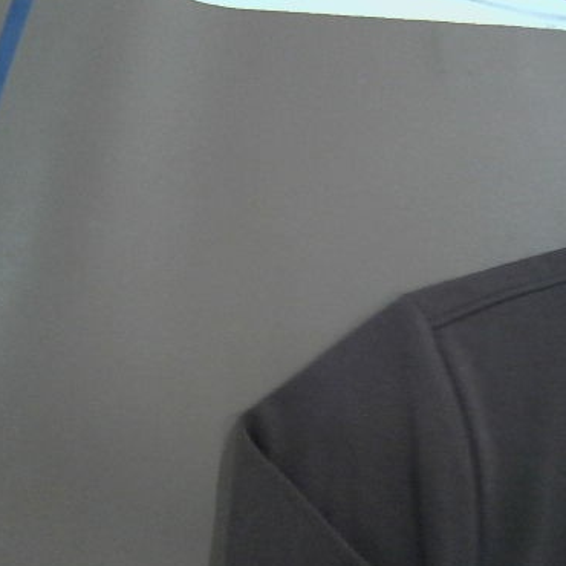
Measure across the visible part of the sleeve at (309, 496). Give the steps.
Actual size: about 8.7 cm
Opposite edges: (219, 496), (471, 496)
Apparent size = 471 - 219 = 252 px
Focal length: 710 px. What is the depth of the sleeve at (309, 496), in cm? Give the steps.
Depth = focal length * actual size / apparent size = 710 * 8.7 / 252 = 24.5 cm
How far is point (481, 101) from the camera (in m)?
0.329
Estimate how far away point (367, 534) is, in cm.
24.1
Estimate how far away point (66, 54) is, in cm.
32.8
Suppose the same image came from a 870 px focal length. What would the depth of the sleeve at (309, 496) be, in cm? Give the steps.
Depth = focal length * actual size / apparent size = 870 * 8.7 / 252 = 30.0 cm
